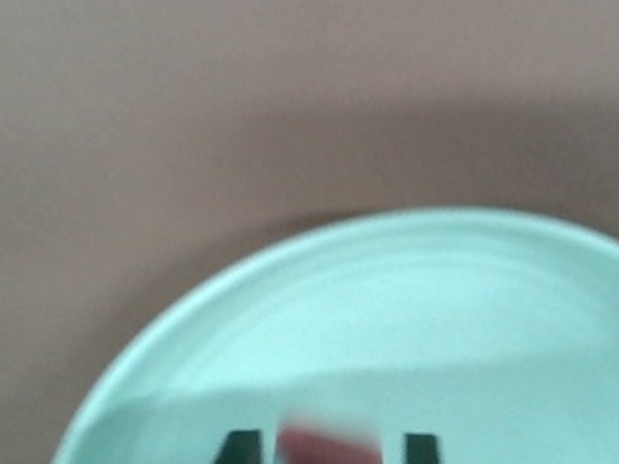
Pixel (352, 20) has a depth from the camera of 18.3 cm.
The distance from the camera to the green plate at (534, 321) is 19.8 cm.
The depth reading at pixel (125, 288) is 20.1 cm.
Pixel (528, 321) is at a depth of 19.8 cm.
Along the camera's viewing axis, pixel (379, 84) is 18.7 cm out.
